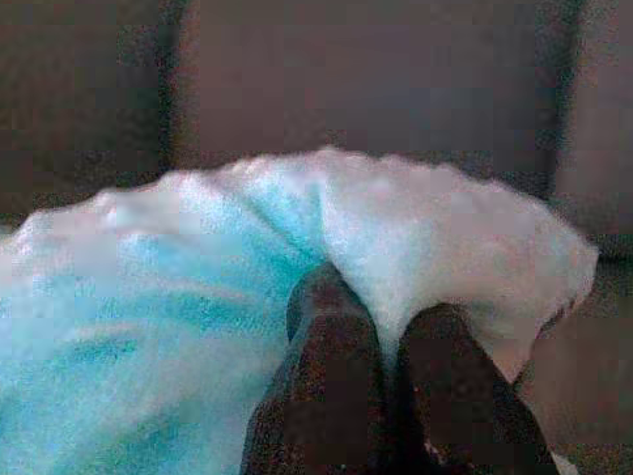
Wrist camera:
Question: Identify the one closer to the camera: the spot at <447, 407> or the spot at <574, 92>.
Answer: The spot at <447, 407> is in front.

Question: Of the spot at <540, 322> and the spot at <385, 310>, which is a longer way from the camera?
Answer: Farther: the spot at <540, 322>

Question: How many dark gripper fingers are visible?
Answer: Two dark gripper fingers are visible.

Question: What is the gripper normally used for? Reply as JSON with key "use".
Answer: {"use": "grasping and holding objects"}

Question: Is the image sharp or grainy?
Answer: The image is grainy and rather blurry.

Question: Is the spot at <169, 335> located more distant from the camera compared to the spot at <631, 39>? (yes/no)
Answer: no

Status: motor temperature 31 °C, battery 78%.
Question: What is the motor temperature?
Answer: The motor temperature is 31 °C.

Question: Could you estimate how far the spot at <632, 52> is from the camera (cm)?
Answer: 49 centimeters, roughly.

